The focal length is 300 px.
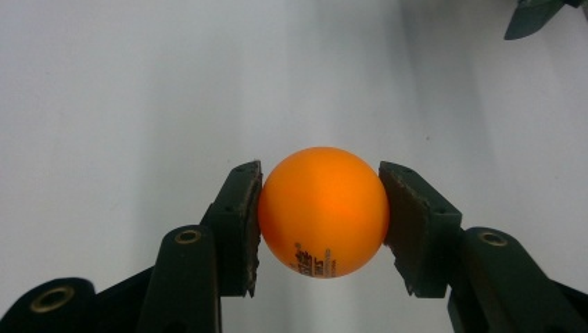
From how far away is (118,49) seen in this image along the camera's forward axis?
0.858ft

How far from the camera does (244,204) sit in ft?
0.245

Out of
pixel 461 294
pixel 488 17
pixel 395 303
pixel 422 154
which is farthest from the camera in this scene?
pixel 488 17

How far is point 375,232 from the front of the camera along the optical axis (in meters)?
0.075

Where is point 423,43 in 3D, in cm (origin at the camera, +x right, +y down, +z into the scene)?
(9.7, -9.1, 22.1)

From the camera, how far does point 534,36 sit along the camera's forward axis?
0.692 feet

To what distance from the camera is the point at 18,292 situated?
0.211 meters

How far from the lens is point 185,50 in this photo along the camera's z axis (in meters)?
0.250

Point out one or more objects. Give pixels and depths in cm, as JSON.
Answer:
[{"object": "orange ball", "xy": [322, 211], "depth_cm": 7.1}]

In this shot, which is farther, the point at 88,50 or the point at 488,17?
the point at 88,50

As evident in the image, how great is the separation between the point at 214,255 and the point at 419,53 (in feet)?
0.712

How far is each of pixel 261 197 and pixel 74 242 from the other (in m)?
0.203

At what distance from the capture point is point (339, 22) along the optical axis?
23.7 centimetres

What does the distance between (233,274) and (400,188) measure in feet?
0.160

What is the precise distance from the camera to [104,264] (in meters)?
0.208

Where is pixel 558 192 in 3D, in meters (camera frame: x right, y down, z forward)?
(0.161, 0.016, 0.181)

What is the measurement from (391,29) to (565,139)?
0.136 m

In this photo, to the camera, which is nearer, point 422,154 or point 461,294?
point 461,294
